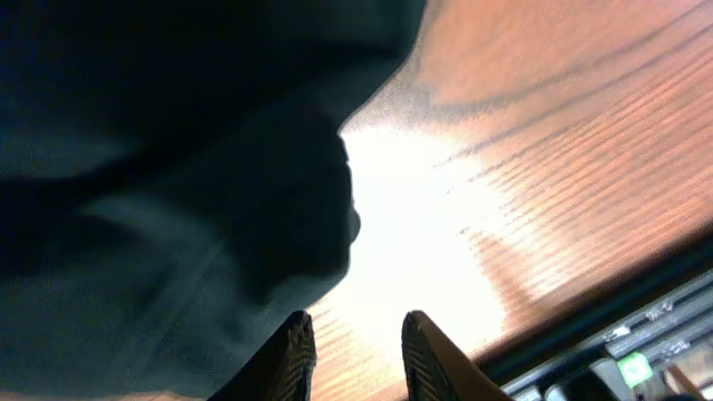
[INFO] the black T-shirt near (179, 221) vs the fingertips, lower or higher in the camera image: higher
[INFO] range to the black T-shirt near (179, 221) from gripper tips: 9.9 centimetres
